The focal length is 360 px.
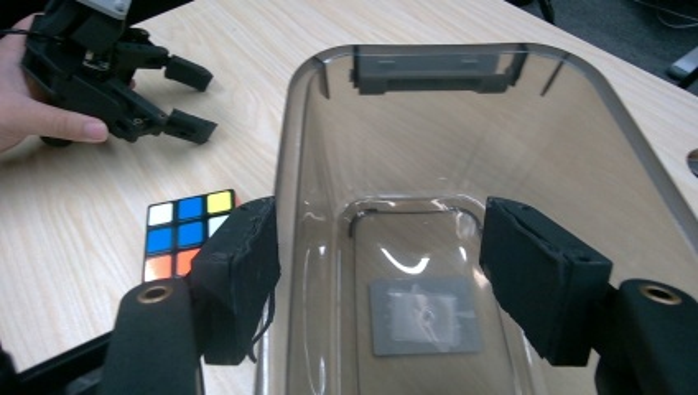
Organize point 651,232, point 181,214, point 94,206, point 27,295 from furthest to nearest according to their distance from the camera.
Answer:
point 94,206 → point 27,295 → point 181,214 → point 651,232

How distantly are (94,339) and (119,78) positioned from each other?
215mm

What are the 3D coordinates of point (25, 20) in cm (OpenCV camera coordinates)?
(-23.6, -12.9, 26.0)

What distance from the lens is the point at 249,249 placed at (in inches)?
2.96

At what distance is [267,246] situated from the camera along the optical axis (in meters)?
0.09

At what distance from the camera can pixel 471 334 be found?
23.6 centimetres

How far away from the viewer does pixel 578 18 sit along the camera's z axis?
1.54 m

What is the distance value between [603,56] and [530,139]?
269 millimetres

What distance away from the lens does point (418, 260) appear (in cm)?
26.6

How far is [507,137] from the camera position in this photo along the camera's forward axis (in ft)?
0.79

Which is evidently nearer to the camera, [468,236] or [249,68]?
[468,236]

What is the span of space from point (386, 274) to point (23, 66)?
29.7cm

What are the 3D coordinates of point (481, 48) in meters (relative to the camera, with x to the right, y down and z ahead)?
(0.075, -0.084, 0.201)

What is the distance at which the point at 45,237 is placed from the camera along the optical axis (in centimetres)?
28.0

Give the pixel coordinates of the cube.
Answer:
[186, 231]

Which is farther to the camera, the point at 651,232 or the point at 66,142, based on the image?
the point at 66,142

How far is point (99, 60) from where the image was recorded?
10.43 inches

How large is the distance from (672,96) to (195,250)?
18.51 inches
